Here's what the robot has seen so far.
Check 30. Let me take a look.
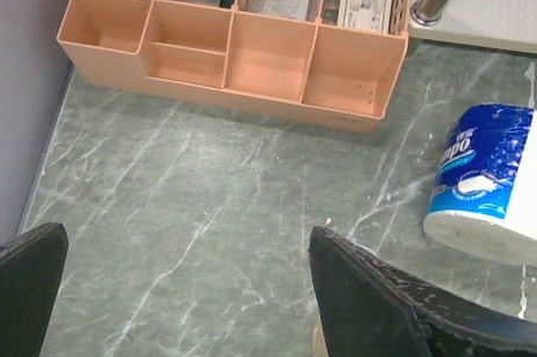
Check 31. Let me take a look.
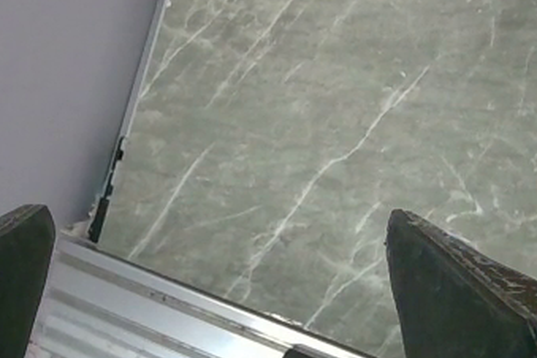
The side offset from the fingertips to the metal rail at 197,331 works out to 0.04 m to the left.
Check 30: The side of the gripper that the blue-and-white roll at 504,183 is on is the right.
